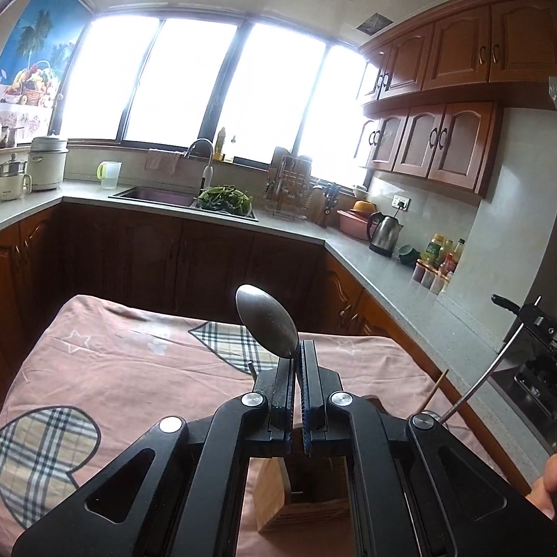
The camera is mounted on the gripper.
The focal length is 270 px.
**wondering how long the metal spoon located at (262,314) is
Report lengths in cm.**
3.8 centimeters.

**how far is the kettle located at (384,238) from the pink cloth located at (127,366) in real life
Report lengths in cm.**
140.0 centimeters.

**In terms of distance to the camera, which is greater: the metal spoon located at (262,314) or the kettle located at (384,238)?**
The kettle.

